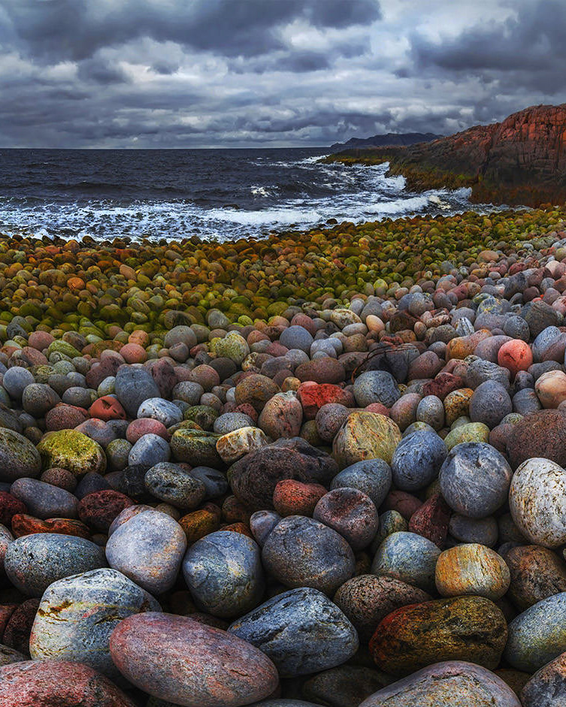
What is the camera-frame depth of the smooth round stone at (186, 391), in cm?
388.7
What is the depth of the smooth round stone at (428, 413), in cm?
321.9
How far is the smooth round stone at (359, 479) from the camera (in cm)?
258.6
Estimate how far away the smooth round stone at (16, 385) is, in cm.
386.3
